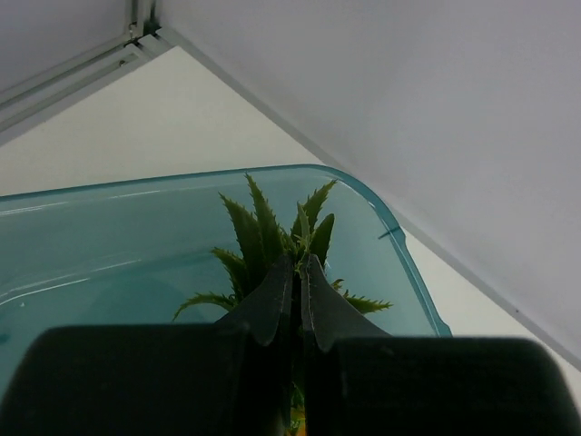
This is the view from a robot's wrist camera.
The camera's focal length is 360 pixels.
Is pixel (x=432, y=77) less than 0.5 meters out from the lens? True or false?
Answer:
True.
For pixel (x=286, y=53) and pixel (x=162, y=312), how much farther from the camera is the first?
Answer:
0.100 meters.
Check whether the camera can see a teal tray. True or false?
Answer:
True.
